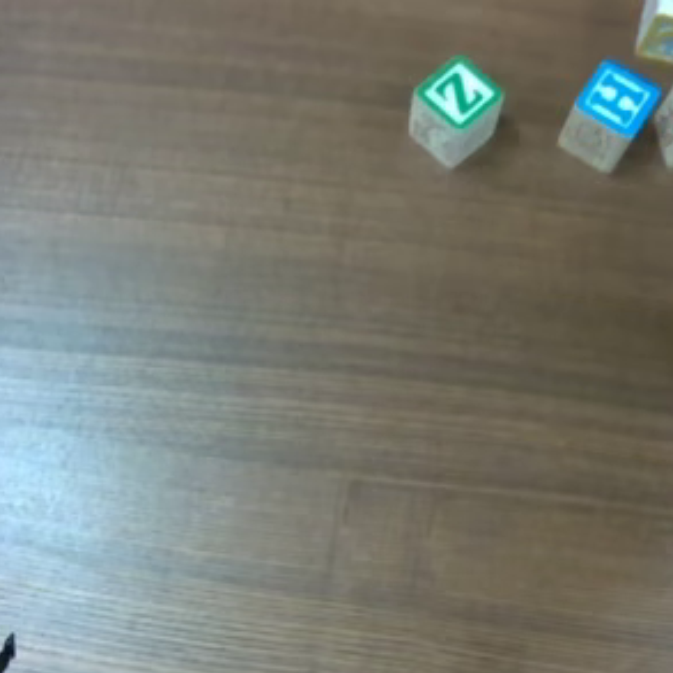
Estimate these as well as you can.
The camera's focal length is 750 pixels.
required jaw opening for the pale picture cube located at (455, 99) = 40 millimetres
